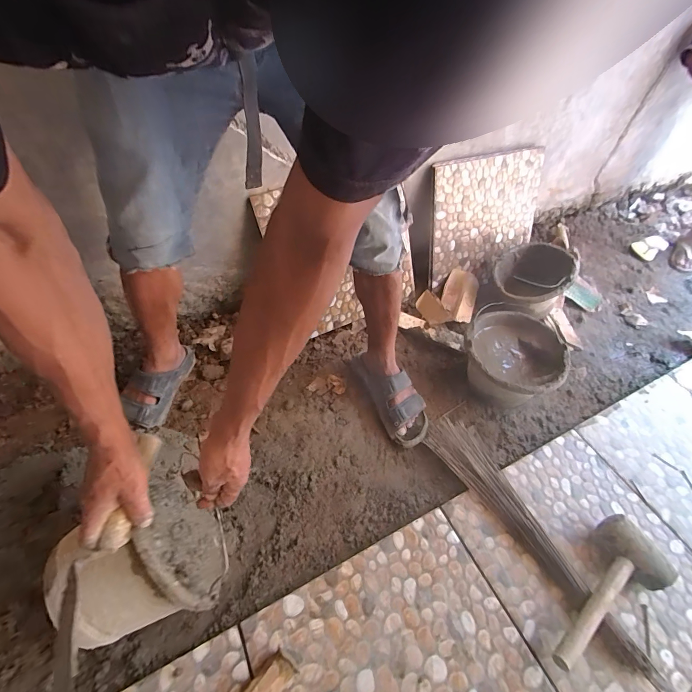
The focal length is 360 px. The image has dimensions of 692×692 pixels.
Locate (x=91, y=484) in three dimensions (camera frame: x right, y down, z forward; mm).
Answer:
(-273, 148, 382)

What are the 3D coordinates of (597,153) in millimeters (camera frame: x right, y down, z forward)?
(857, -656, 1214)

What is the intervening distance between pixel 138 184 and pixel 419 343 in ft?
2.551

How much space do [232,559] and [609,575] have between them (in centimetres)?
66.1

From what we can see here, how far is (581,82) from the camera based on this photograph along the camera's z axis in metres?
0.967

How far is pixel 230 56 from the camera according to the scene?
280mm

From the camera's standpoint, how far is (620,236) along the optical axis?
1.470 metres

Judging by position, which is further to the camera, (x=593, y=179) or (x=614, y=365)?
(x=593, y=179)

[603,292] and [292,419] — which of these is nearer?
[292,419]

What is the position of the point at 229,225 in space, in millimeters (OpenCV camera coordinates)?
(-272, -282, 831)

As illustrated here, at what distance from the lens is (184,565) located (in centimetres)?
50.1

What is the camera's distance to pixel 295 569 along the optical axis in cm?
64.3

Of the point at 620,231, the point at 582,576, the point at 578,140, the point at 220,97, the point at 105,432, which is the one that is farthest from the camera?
the point at 620,231

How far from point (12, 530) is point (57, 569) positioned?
271 mm

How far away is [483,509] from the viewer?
70.5 cm

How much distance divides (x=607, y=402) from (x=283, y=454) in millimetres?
843

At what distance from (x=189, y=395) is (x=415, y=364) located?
0.591 meters

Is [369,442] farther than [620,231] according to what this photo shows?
No

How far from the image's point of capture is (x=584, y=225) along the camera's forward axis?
1487mm

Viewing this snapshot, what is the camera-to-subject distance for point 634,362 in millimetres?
1041

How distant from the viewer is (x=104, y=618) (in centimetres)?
45.0

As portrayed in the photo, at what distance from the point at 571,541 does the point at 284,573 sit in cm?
55.3

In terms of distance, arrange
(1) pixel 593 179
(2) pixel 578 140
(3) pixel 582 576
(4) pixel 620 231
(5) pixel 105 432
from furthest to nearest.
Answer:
(4) pixel 620 231 > (1) pixel 593 179 > (2) pixel 578 140 > (3) pixel 582 576 > (5) pixel 105 432
